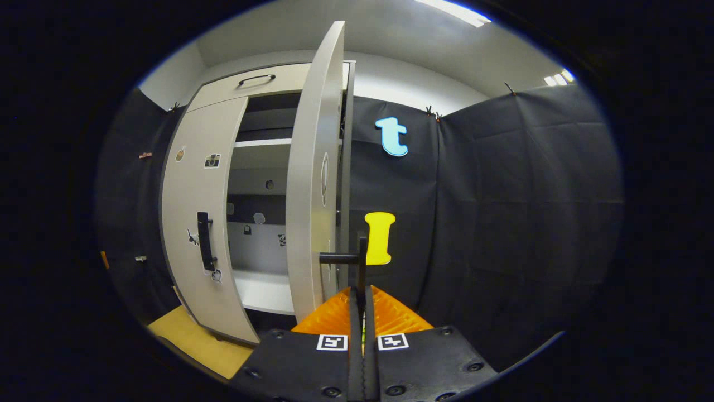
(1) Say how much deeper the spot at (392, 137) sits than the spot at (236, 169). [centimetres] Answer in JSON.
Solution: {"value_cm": 34.0}
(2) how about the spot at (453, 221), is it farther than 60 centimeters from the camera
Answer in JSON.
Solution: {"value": true}
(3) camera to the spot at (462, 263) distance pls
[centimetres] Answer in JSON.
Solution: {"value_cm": 76.8}
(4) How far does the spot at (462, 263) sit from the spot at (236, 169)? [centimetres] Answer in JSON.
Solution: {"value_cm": 116.8}
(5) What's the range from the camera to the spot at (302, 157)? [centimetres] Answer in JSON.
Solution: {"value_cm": 11.6}
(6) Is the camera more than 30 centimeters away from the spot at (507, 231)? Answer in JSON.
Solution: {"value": true}
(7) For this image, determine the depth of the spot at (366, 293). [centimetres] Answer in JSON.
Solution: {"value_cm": 11.4}
